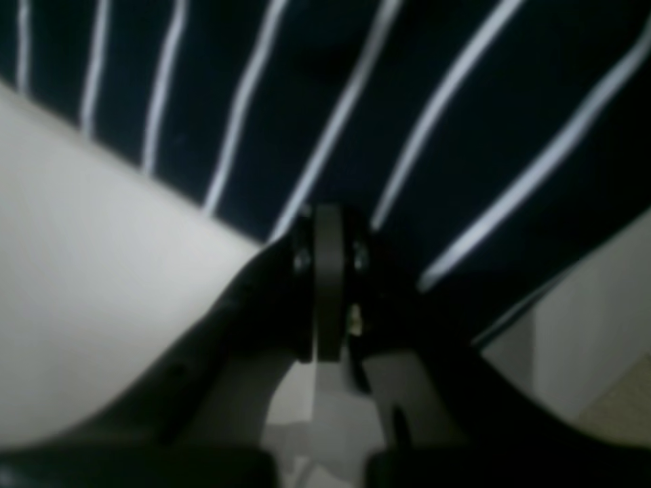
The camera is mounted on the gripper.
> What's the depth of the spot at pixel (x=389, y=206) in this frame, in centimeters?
14.1 cm.
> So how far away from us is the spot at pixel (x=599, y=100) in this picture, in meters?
0.118 m.
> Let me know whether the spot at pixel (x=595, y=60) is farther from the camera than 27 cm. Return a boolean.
False
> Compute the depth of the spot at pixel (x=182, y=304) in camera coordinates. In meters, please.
0.174 m.
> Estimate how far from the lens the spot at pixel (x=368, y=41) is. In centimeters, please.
12.5 cm.
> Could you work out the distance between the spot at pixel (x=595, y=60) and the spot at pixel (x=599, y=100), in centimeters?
1.2 cm.
